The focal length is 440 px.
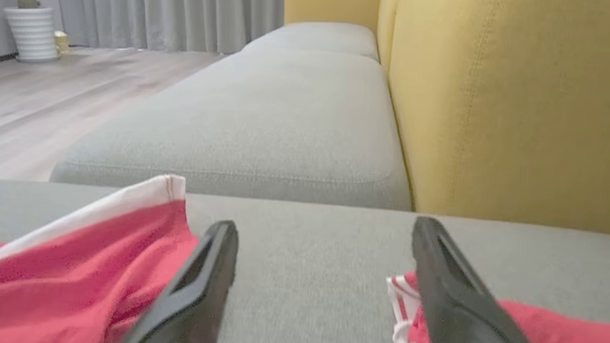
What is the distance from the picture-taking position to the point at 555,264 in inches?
14.29

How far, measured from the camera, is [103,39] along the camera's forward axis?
390.3cm

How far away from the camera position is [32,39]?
322.8 cm

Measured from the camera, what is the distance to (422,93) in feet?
2.33

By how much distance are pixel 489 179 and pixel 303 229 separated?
0.27 meters

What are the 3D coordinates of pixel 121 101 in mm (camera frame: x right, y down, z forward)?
(-946, -357, 2291)

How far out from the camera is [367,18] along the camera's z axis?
2.74 m

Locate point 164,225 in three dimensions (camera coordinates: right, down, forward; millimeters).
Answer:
(-115, 44, 358)

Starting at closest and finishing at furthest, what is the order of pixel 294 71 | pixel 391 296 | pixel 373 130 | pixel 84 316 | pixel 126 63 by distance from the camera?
pixel 84 316 → pixel 391 296 → pixel 373 130 → pixel 294 71 → pixel 126 63

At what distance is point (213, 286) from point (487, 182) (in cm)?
50.8

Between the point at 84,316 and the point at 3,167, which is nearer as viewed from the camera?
the point at 84,316

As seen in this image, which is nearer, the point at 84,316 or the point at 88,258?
the point at 84,316

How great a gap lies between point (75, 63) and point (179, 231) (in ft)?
11.10

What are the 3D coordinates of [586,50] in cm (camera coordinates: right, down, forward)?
(29.8, -12.8, 45.4)

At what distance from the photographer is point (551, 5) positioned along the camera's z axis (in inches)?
17.72

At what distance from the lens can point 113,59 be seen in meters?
3.43

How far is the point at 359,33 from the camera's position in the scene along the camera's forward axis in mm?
2312

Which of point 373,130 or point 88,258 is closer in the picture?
point 88,258

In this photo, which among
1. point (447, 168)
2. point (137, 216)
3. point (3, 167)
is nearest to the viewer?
point (137, 216)

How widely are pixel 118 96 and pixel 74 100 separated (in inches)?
8.43

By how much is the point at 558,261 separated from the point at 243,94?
662 mm

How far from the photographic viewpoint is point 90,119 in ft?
6.50

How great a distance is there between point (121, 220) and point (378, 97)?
2.639 ft
